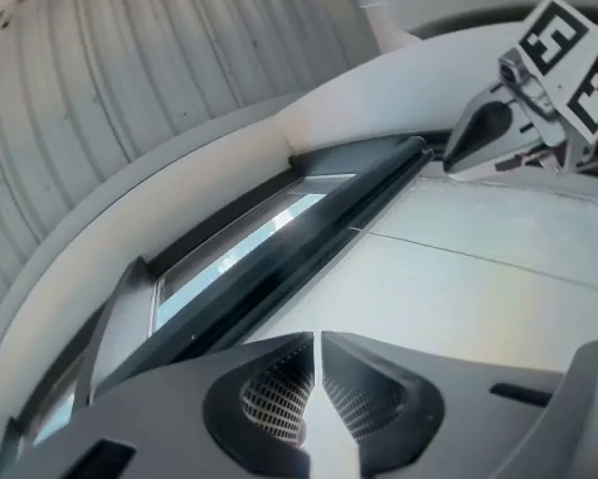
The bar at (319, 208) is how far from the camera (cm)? 28.4 cm from the camera.
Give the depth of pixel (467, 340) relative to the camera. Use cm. 13.6 cm.
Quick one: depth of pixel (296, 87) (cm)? 119.3 cm, roughly.
